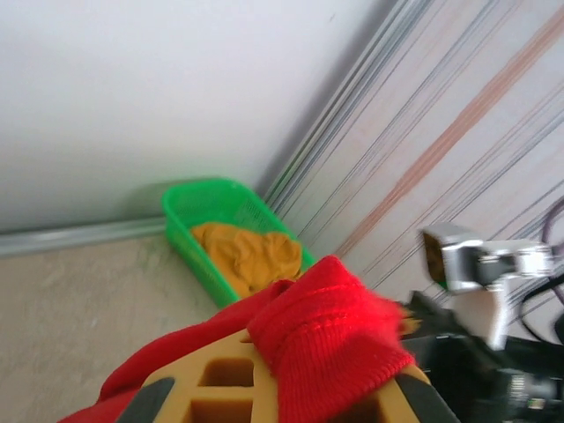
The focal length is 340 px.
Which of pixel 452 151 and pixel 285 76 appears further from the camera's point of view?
pixel 285 76

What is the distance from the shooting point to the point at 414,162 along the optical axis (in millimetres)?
744

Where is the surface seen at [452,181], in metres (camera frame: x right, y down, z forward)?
(0.355, -0.058, 0.697)

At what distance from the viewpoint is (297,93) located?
83.0 centimetres

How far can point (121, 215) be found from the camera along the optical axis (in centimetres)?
78.9

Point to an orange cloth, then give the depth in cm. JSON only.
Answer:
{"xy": [247, 251], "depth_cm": 76.0}

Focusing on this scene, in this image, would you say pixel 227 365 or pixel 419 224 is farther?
pixel 419 224

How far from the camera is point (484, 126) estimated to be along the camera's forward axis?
25.62 inches

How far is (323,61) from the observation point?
79.8cm

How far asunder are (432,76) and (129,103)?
591mm

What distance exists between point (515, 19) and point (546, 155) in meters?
0.246

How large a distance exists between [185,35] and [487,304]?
1.849ft

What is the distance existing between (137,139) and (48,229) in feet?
0.867

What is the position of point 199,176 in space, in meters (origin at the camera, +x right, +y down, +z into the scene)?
(-0.195, -0.081, 0.851)

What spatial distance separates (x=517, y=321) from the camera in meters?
0.637

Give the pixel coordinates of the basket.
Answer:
[181, 216]

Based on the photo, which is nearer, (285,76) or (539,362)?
(539,362)

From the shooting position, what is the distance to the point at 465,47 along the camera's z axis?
657 millimetres

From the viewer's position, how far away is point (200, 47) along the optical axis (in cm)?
58.8
